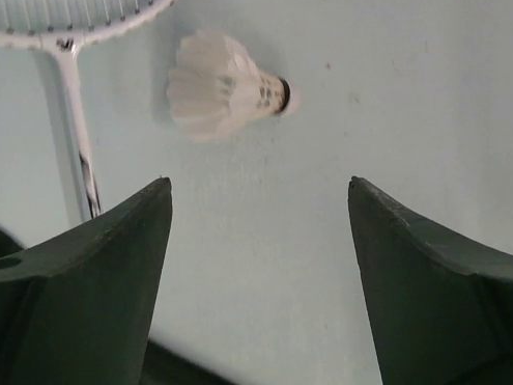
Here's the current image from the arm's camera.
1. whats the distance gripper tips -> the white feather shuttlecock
Distance from the claw tips to the white feather shuttlecock is estimated at 9.4 cm.
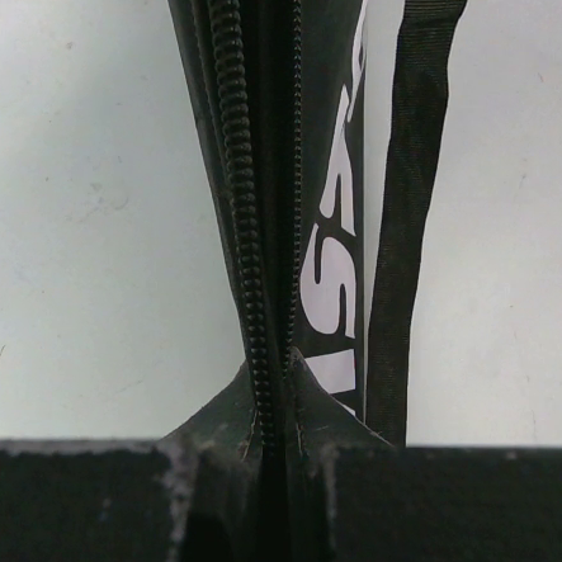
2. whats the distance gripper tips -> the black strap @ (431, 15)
Distance from the claw tips to the black strap @ (431, 15) is estimated at 22.1 cm.
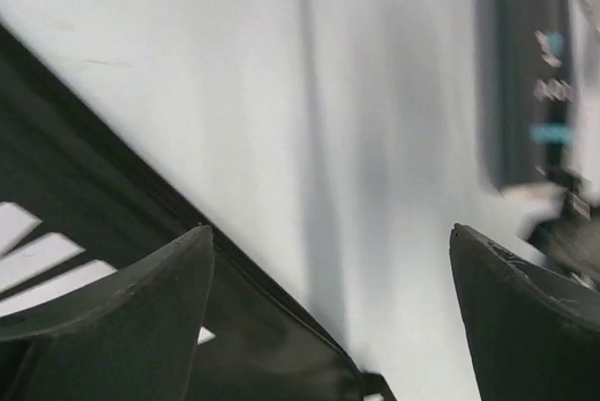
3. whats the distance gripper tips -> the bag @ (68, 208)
Distance from the claw tips to the bag @ (68, 208) is estimated at 16.8 cm.
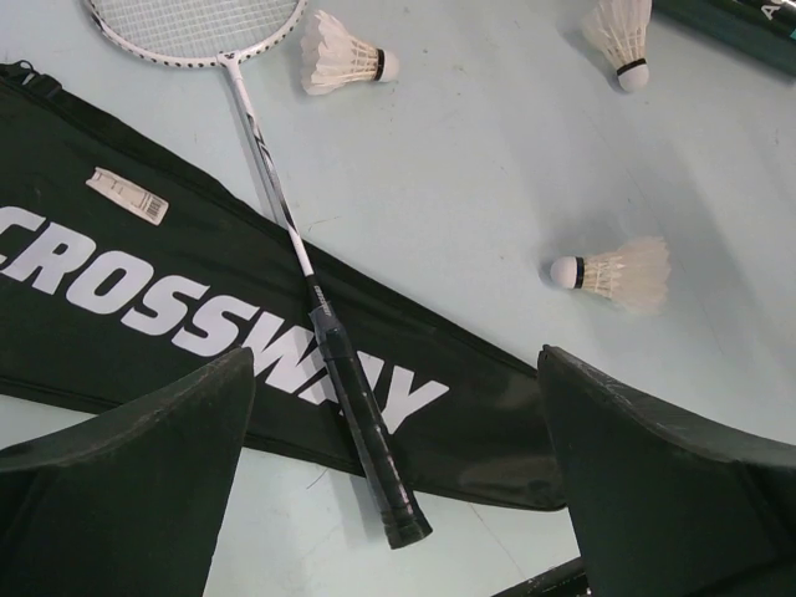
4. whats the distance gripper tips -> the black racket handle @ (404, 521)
Distance from the claw tips to the black racket handle is estimated at 21.1 cm.
